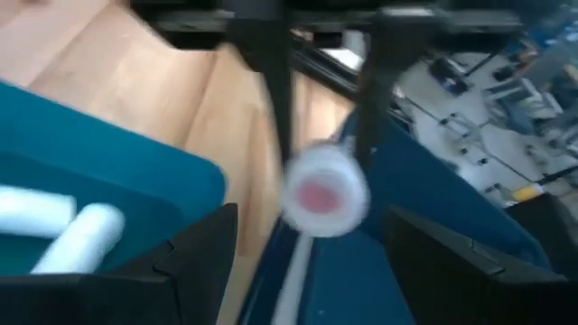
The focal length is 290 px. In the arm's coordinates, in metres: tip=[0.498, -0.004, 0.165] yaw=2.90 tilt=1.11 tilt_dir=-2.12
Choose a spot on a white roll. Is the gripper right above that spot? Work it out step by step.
White roll: pixel (75, 254)
Where the gripper would land: (315, 212)
Gap right in the picture ~ -0.081 m
Gap up in the picture ~ 0.016 m (as if seen from straight overhead; perspective puts the point's pixel below the landing spot)
Picture right, in the arm's axes = (cos(yaw), sin(yaw)) = (cos(2.90), sin(2.90)) = (-0.971, 0.239)
Picture up, in the arm's axes = (-sin(yaw), cos(yaw)) = (-0.239, -0.971)
Move = gap right * picture right + gap up * picture up = -0.081 * (-0.971, 0.239) + 0.016 * (-0.239, -0.971) = (0.075, -0.035) m
Target = tip + move = (0.498, -0.004) + (0.075, -0.035) = (0.573, -0.039) m
Length of the move = sqrt(0.075**2 + (-0.035)**2) = 0.083 m
Lined up (within 0.02 m)? 0.083 >= 0.02, so no
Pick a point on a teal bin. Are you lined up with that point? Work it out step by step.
Teal bin: pixel (73, 156)
Where the gripper would land: (315, 212)
Gap right in the picture ~ -0.112 m
Gap up in the picture ~ 0.090 m
Picture right, in the arm's axes = (cos(yaw), sin(yaw)) = (cos(2.90), sin(2.90)) = (-0.971, 0.239)
Picture up, in the arm's axes = (-sin(yaw), cos(yaw)) = (-0.239, -0.971)
Move = gap right * picture right + gap up * picture up = -0.112 * (-0.971, 0.239) + 0.090 * (-0.239, -0.971) = (0.087, -0.114) m
Target = tip + move = (0.498, -0.004) + (0.087, -0.114) = (0.585, -0.118) m
Length of the move = sqrt(0.087**2 + (-0.114)**2) = 0.143 m
Lined up (within 0.02 m)? 0.143 >= 0.02, so no
